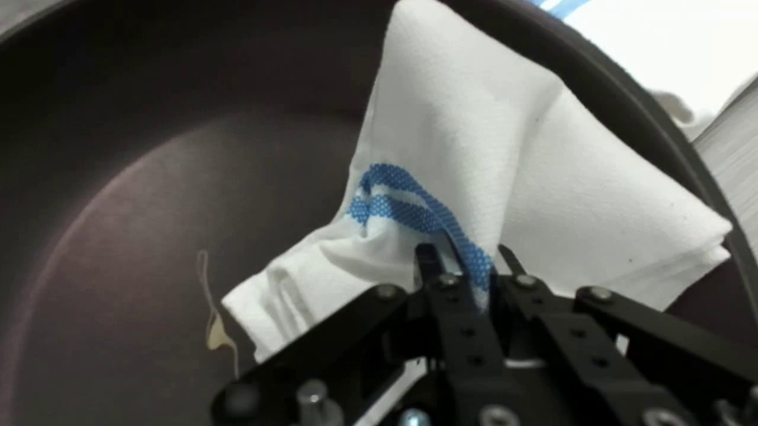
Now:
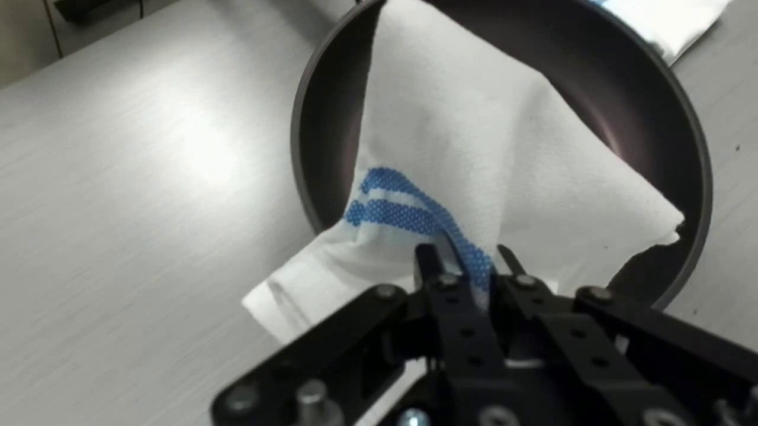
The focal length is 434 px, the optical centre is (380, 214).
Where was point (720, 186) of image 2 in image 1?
out of view
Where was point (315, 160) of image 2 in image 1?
out of view
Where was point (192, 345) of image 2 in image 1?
out of view
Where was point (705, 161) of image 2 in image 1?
out of view
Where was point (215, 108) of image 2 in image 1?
out of view
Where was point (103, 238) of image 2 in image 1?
out of view
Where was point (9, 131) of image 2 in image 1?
out of view
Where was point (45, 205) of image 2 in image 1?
out of view
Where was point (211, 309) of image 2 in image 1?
out of view
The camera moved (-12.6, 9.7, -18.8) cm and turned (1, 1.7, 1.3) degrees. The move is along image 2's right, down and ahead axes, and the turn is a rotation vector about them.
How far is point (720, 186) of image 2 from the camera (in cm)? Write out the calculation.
Same point in image 1: out of view, so can't triangulate
Estimated depth ≈ 38.3 cm
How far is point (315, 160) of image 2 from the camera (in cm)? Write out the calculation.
Same point in image 1: out of view, so can't triangulate
Estimated depth ≈ 31.2 cm
